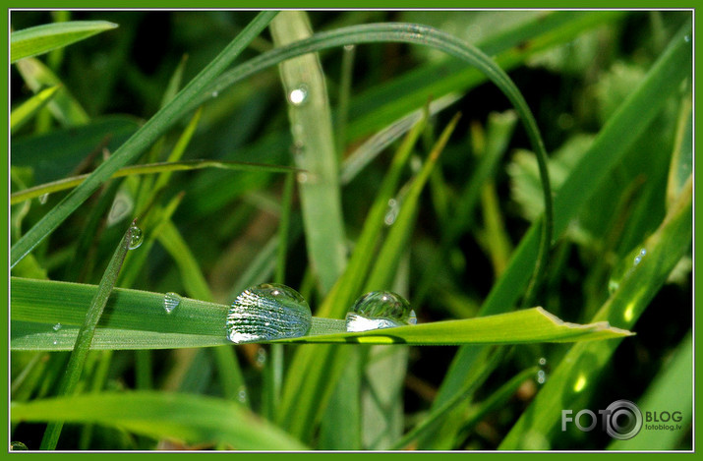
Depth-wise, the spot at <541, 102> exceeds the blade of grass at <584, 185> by 2.5 centimetres.
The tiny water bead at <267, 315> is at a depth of 5.0 centimetres.
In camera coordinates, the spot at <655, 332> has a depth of 6.9 centimetres.
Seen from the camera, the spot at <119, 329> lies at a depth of 4.8 centimetres.
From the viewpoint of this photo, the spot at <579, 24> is 7.1 centimetres away.
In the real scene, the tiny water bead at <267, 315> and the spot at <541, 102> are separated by 4.8 centimetres, point to point.
